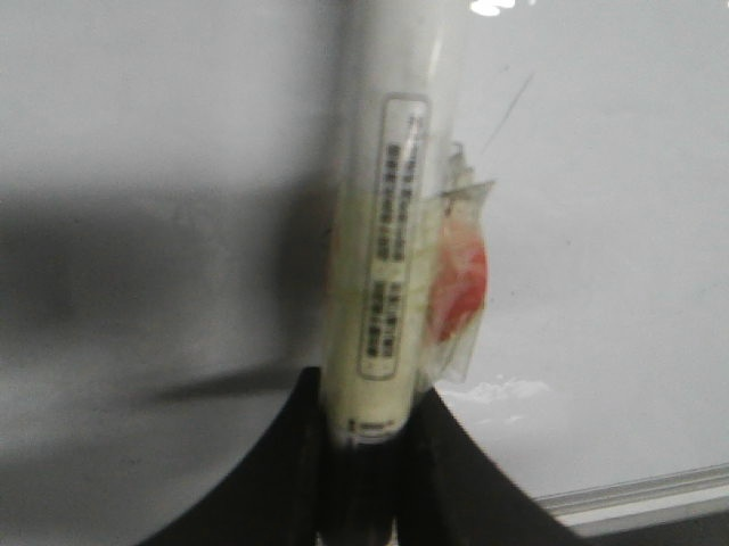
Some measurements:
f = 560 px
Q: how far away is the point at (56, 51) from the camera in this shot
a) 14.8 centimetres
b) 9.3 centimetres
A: b
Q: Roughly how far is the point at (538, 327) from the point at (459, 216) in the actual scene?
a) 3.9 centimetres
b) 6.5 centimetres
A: b
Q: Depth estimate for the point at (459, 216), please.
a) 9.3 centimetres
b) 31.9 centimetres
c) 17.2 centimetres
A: a
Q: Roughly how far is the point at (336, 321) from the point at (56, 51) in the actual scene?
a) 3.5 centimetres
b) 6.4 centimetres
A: b
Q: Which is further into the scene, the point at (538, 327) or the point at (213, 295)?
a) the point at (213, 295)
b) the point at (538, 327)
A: b
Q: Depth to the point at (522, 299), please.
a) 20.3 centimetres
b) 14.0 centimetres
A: b
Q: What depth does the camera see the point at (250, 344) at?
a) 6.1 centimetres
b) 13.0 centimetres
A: b
